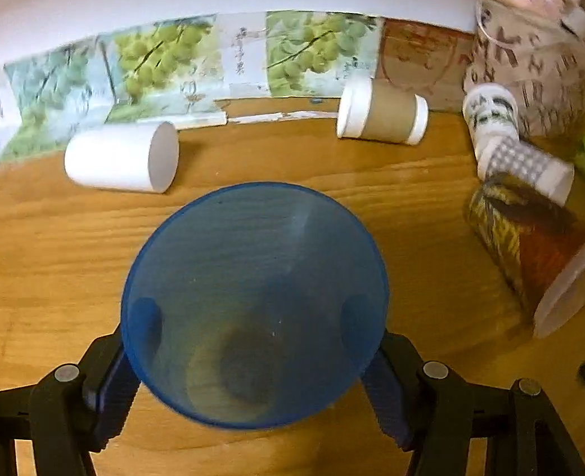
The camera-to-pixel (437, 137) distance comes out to 362 millimeters.
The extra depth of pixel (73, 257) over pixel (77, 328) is 38 millimeters.
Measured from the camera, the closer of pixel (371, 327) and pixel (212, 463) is pixel (371, 327).
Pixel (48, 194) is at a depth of 270 millimeters.
